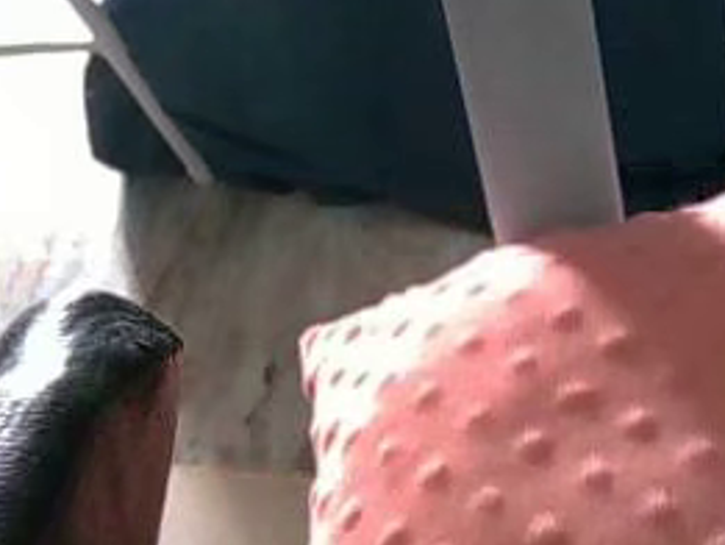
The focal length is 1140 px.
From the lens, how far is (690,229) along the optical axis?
33.6 cm

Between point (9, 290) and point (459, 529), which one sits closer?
point (459, 529)

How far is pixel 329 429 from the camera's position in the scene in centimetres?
34.4

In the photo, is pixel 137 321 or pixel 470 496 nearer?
pixel 137 321

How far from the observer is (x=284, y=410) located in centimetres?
82.1

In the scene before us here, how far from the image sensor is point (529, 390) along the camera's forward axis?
30.3 centimetres

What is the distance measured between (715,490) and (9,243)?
0.881 meters

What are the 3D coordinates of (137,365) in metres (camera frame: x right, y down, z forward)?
(-0.017, 0.007, 0.089)

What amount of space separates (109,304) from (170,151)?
923mm

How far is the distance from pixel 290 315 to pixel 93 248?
0.738ft

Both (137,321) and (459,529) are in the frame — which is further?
(459,529)

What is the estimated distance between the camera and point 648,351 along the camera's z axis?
0.301 meters

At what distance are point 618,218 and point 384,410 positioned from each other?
0.107m

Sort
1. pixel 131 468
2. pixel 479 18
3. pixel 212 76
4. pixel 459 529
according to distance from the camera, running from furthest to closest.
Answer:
pixel 212 76
pixel 479 18
pixel 459 529
pixel 131 468

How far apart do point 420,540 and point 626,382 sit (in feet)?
0.223

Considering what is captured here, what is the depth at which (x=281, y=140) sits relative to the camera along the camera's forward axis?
3.038 feet

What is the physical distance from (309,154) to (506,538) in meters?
0.677

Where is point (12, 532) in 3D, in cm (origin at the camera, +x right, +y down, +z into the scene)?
(-2.0, 1.5, 6.6)

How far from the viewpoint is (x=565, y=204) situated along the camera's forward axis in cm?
37.0

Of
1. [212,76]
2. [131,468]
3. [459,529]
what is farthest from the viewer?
[212,76]

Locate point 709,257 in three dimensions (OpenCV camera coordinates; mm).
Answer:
(101, -4, 322)

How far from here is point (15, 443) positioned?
73 millimetres

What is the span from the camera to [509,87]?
357 millimetres
